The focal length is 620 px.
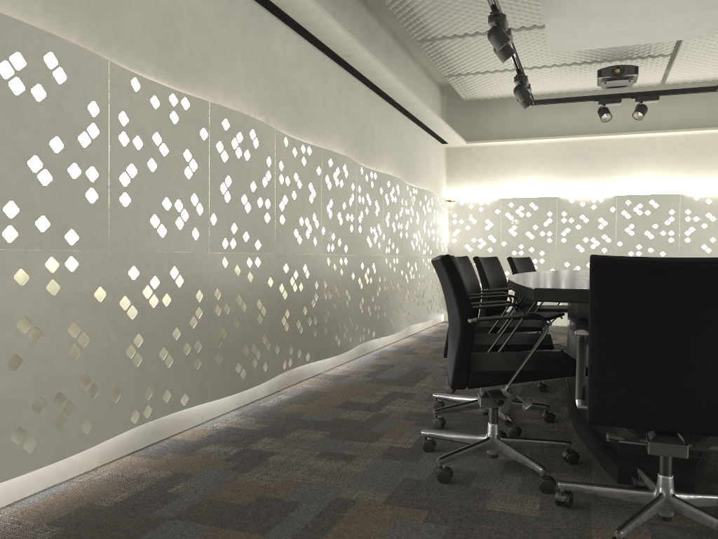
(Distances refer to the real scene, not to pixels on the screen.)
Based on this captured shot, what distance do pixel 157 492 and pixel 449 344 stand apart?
3.56ft

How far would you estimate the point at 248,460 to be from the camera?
7.43ft

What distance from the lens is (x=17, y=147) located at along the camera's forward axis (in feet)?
5.89

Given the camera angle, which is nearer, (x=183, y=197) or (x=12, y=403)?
(x=12, y=403)

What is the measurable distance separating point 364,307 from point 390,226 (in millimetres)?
874

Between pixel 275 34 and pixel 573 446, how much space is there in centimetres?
252

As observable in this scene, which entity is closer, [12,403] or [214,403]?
[12,403]

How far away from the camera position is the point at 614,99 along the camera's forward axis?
5093mm

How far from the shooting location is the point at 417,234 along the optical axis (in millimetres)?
5875

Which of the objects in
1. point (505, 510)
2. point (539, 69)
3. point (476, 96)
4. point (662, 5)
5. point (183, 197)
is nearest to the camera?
point (505, 510)

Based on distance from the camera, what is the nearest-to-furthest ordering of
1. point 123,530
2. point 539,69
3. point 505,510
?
point 123,530, point 505,510, point 539,69

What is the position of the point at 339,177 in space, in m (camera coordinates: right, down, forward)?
(-0.13, -0.59, 4.04)

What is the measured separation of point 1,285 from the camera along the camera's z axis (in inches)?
69.5

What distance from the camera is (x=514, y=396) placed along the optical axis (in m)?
2.13

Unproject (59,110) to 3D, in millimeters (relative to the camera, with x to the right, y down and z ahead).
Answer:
(-926, -491, 1921)

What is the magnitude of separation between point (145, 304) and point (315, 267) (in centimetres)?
151

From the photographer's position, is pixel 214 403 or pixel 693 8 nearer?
pixel 214 403

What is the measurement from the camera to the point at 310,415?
114 inches

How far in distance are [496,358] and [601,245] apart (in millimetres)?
4832

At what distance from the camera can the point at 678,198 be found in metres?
6.31

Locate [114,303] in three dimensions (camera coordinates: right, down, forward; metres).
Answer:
(-0.85, 0.12, 2.16)

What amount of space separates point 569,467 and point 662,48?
14.0ft

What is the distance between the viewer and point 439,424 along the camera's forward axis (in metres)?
2.69
